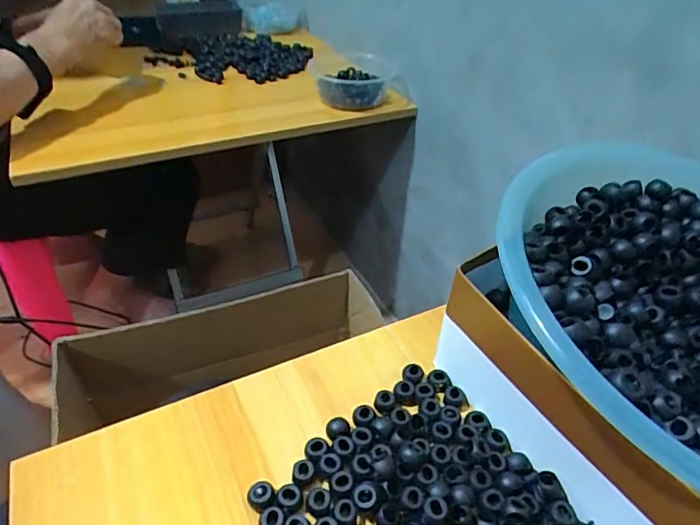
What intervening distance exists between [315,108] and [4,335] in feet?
2.713

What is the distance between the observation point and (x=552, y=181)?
1.181ft

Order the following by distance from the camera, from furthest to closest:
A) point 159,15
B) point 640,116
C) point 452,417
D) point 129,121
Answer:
1. point 159,15
2. point 129,121
3. point 640,116
4. point 452,417

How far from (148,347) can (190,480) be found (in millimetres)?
451

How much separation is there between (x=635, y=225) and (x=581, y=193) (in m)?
0.047

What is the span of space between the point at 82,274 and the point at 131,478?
0.752 metres

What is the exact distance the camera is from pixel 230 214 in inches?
52.59

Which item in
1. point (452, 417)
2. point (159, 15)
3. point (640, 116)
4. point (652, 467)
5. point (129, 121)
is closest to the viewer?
point (652, 467)

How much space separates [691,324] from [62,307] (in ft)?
3.097

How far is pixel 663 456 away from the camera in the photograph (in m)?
0.237

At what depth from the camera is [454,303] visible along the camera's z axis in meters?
0.366

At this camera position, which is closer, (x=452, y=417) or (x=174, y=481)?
(x=174, y=481)

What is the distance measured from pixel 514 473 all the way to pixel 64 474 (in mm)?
306

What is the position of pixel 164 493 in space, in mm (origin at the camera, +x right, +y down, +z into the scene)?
(-123, 153, 325)

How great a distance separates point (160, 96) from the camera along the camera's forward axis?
0.770 metres

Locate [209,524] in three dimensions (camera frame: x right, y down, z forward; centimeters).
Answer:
(-9.0, 16.7, 31.2)

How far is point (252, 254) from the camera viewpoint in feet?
4.580

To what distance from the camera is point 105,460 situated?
0.340m

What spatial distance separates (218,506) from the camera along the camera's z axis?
32.0 cm

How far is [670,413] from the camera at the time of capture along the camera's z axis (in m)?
0.265

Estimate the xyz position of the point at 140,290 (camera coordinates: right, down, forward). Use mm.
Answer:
(-439, 59, 1029)

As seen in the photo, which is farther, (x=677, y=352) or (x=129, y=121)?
(x=129, y=121)
